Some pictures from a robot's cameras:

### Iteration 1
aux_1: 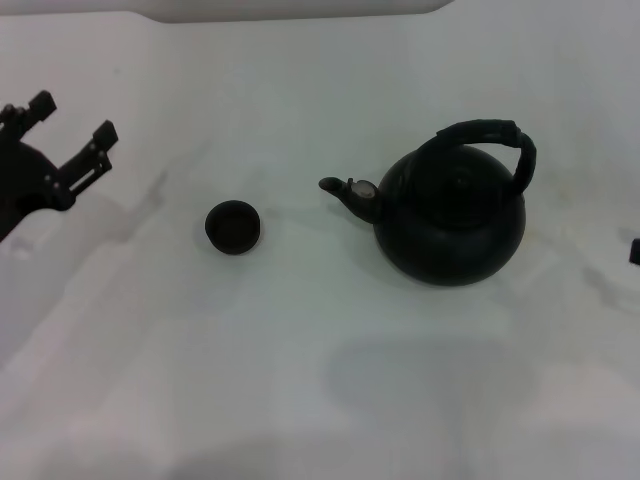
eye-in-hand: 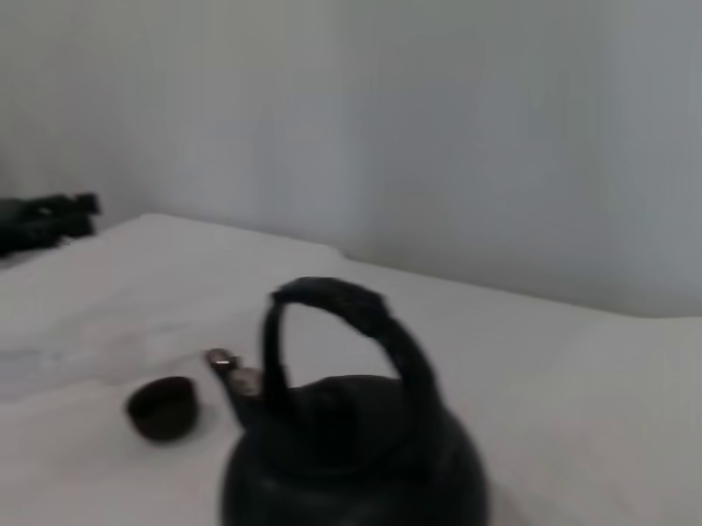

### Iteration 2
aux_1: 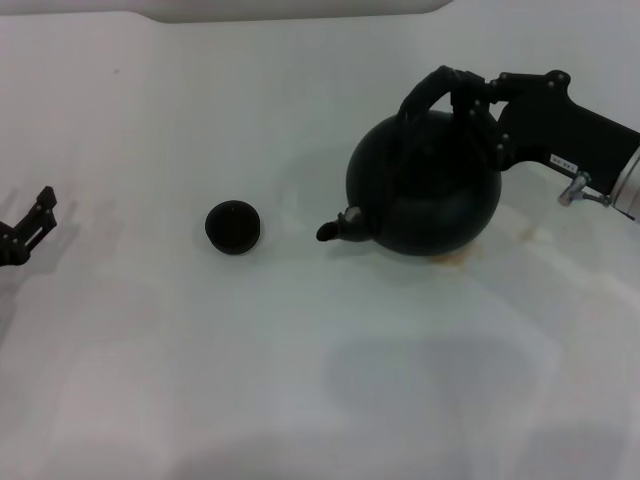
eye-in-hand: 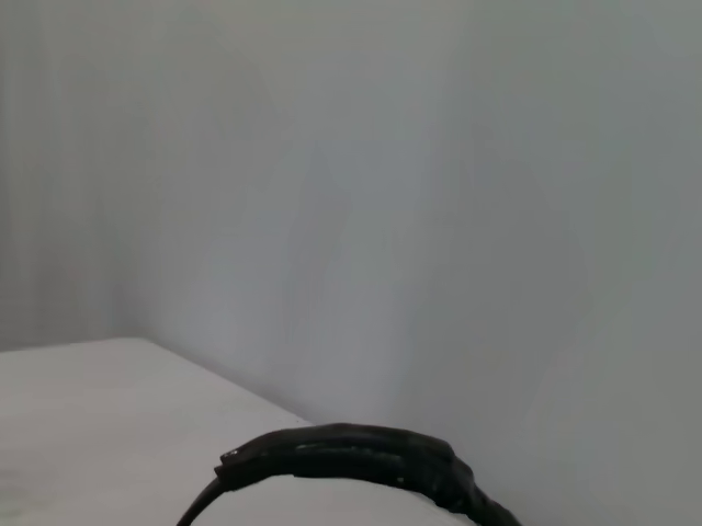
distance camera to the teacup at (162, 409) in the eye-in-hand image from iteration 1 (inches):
19.2
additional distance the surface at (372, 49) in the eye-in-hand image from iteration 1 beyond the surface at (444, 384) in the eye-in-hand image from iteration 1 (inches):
5.9
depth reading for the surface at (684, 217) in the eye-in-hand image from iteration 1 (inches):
20.9
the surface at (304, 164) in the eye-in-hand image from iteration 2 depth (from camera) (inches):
26.4
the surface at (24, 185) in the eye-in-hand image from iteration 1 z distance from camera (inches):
55.2
